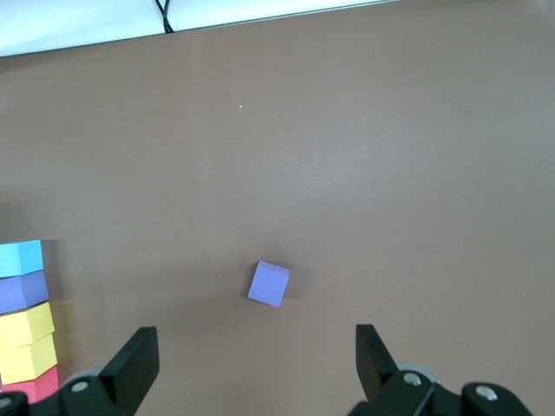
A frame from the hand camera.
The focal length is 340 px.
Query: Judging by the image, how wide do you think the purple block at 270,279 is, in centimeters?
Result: 5.9cm.
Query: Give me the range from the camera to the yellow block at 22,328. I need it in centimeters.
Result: 60.3cm.
